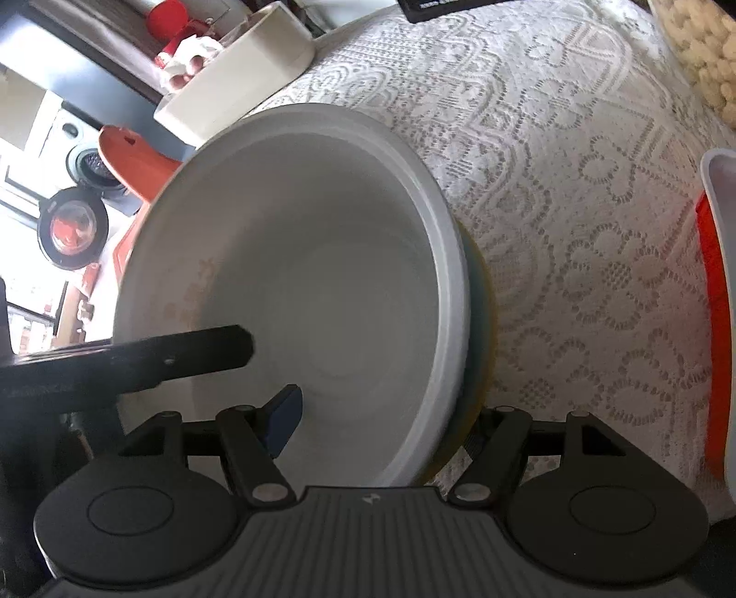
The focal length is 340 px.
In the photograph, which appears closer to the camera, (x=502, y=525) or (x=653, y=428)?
(x=502, y=525)

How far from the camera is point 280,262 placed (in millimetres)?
141

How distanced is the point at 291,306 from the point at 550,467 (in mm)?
140

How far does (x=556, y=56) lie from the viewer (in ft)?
0.642

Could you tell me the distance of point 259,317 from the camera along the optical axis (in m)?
0.150

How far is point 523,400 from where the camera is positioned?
0.510ft

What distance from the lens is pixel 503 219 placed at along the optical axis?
188 millimetres

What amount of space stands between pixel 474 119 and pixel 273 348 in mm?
210

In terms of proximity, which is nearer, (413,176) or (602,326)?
(413,176)

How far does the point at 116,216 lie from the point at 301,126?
8.115 feet

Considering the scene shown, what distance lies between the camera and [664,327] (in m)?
0.127

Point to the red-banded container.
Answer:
(718, 322)

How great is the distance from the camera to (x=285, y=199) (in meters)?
0.124

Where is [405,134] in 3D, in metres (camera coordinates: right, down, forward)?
(0.027, -0.140, 0.247)

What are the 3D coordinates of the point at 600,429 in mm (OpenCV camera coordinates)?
(58, 30, 69)

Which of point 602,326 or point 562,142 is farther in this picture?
point 562,142

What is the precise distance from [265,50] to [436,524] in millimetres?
465

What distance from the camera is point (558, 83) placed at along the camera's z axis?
7.52 inches
